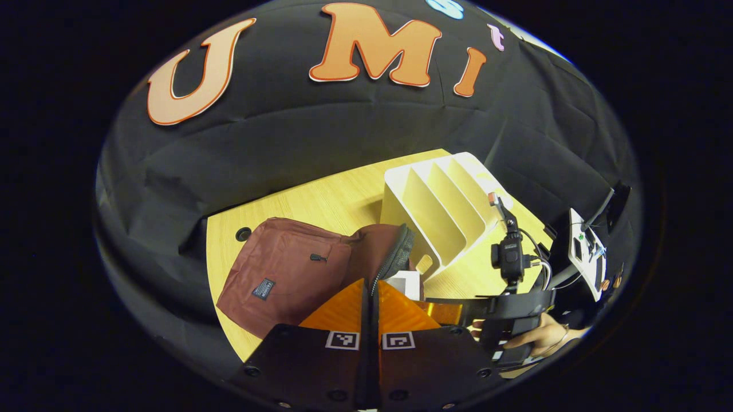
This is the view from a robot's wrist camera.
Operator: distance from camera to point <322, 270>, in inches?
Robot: Close to 13.3 in.
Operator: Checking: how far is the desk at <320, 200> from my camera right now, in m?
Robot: Roughly 0.562 m from the viewpoint.
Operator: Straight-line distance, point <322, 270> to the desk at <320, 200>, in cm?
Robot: Somewhere around 28.7 cm.
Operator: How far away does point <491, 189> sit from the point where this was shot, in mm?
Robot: About 447 mm from the camera.
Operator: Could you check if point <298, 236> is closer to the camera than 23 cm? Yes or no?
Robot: No.
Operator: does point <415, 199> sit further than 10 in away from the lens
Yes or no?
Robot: Yes.
